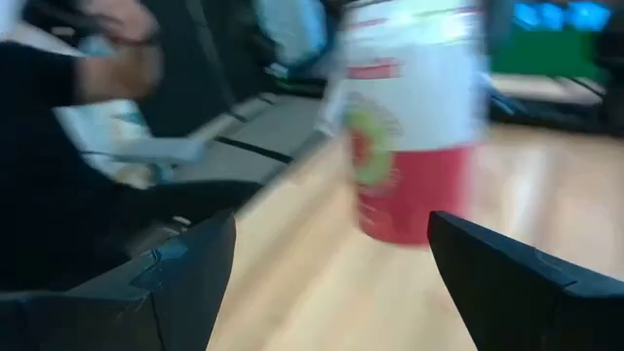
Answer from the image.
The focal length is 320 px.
Query: Camera-to-point (191, 53) range? Tell me briefly.
Result: Maybe 2.264 metres.
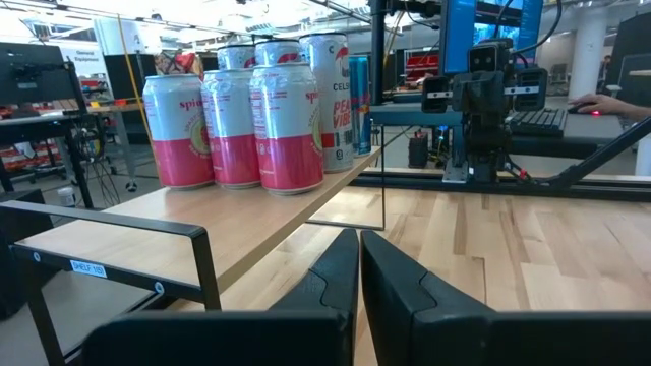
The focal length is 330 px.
Query: Camera-to-point (437, 297) range? Tell me briefly.
Result: Maybe 0.062 metres.
